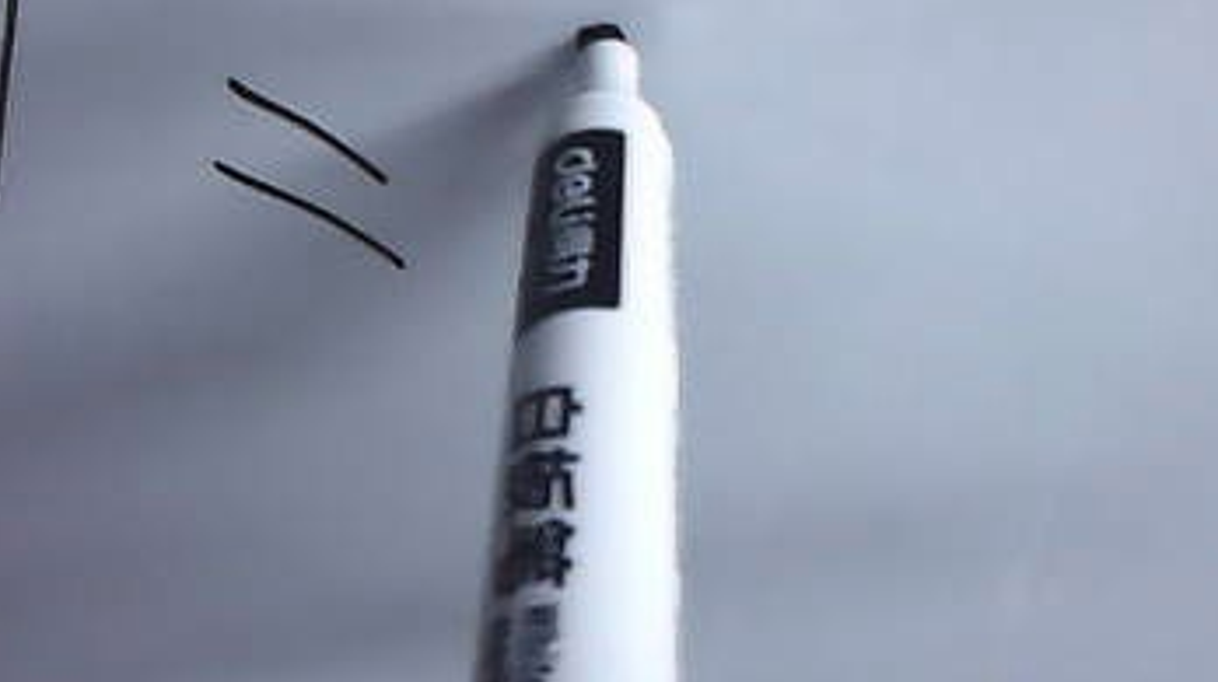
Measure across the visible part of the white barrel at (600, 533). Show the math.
Actual size ≈ 1.4 cm
Edges: (494, 521), (672, 542)
Size in pixels = √((672 − 494)² + (542 − 521)²) = 179 px
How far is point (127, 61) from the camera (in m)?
0.22
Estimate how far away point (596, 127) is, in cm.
16.2
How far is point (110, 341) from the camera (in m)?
0.25
